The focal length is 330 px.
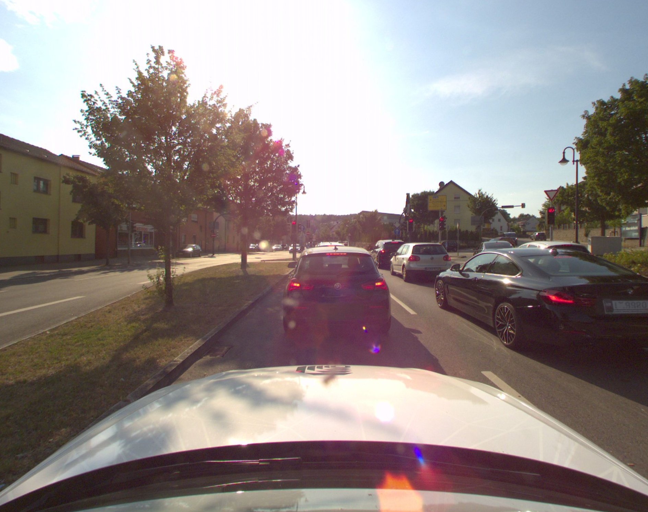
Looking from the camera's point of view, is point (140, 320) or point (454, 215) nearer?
point (140, 320)

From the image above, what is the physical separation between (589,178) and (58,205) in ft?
105

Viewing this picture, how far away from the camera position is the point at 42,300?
903 centimetres

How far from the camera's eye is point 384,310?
504 cm

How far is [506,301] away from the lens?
484 cm

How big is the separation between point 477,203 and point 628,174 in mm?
48319

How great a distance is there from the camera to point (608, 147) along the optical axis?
12.8m

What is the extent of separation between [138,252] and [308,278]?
3547 cm

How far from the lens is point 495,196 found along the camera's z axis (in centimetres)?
5804

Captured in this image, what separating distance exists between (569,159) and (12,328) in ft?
81.2

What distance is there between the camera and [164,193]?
627 cm

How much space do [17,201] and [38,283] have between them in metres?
11.4

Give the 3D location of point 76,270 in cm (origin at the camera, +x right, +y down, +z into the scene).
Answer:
(-1481, 83, 1969)

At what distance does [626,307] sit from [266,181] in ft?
42.5

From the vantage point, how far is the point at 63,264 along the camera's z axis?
2283cm

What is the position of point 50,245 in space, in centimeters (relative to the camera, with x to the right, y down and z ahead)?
(-1945, -77, 2327)

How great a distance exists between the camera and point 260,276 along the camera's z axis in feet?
44.7

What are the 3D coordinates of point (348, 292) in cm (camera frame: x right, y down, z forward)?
(36, 53, 499)

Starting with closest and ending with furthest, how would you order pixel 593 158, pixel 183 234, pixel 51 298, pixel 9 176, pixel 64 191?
pixel 51 298
pixel 593 158
pixel 9 176
pixel 64 191
pixel 183 234

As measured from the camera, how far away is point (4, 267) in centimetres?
1915

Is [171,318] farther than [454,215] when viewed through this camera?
No

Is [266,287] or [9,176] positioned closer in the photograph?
[266,287]

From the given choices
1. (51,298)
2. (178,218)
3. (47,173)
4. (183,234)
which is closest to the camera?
(51,298)
